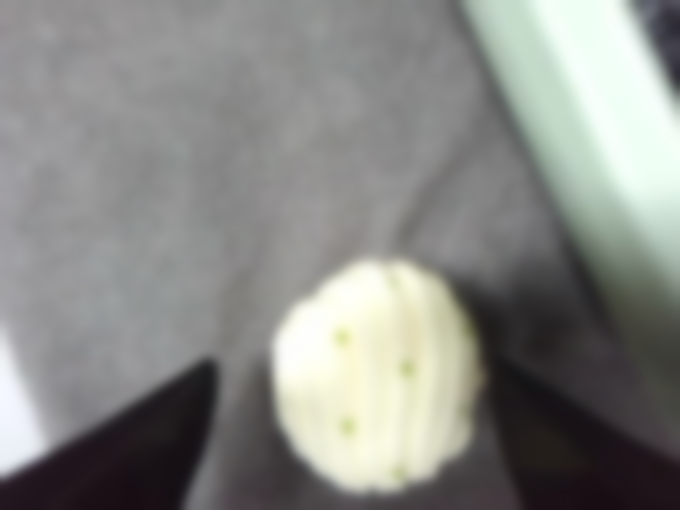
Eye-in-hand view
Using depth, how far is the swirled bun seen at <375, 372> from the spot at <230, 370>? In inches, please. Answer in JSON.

{"value_in": 1.9}

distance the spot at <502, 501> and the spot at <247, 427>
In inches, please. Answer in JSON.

{"value_in": 2.9}

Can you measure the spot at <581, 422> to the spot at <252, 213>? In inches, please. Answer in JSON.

{"value_in": 3.9}

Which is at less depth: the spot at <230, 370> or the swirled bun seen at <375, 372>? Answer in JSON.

{"value": "swirled bun seen at <375, 372>"}

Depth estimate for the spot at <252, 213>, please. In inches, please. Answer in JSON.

{"value_in": 5.8}

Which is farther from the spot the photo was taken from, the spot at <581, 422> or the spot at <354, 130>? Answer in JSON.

{"value": "spot at <354, 130>"}

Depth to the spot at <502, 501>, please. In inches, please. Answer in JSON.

{"value_in": 5.6}

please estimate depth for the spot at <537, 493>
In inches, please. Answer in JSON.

{"value_in": 3.8}

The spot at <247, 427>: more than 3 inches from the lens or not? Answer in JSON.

{"value": true}

